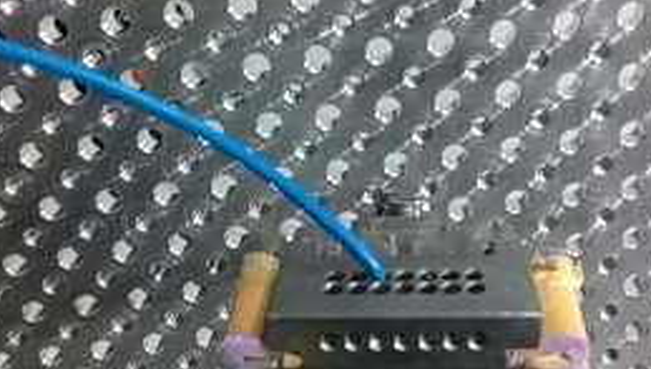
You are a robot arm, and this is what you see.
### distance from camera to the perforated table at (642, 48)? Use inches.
Around 9.0 inches

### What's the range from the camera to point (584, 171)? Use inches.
Around 9.7 inches

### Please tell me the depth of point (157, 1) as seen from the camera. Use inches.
Around 9.2 inches

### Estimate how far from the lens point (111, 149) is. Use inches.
Around 10.1 inches

